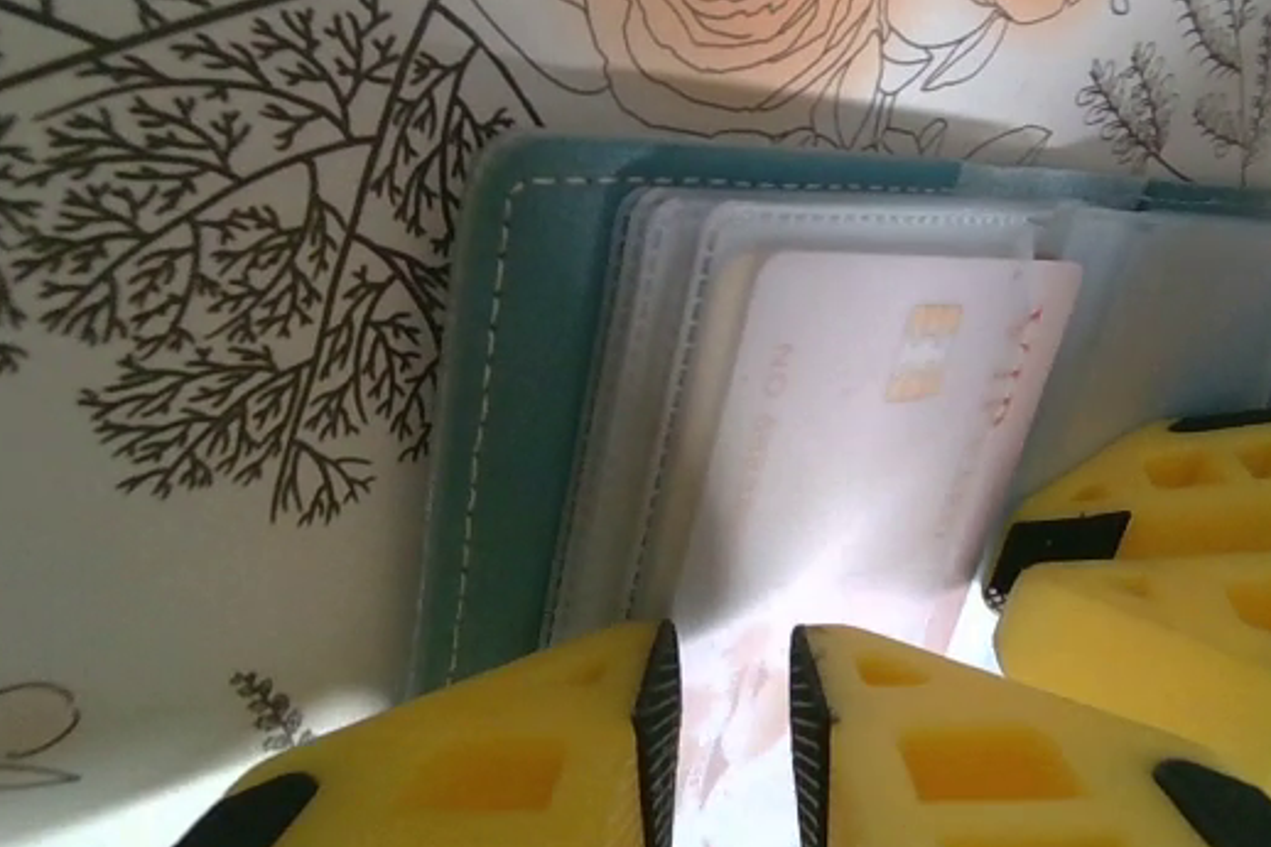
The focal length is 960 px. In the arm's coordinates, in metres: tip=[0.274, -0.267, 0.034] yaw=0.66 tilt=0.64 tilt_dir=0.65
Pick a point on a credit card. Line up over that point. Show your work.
Credit card: at (869, 462)
Where the gripper would land: (700, 630)
Gap right in the picture ≈ 0.023 m
Gap up in the picture ≈ 0.011 m
Picture right, in the arm's axes = (cos(yaw), sin(yaw)) = (cos(0.66), sin(0.66)) = (0.790, 0.613)
Picture up, in the arm's axes = (-sin(yaw), cos(yaw)) = (-0.613, 0.790)
Move = gap right * picture right + gap up * picture up = 0.023 * (0.790, 0.613) + 0.011 * (-0.613, 0.790) = (0.011, 0.023) m
Target = tip + move = (0.274, -0.267) + (0.011, 0.023) = (0.285, -0.244) m
Distance to move = sqrt(0.011^2 + 0.023^2) = 0.025 m
Lined up before the move (within 0.02 m)? 0.025 >= 0.02, so no
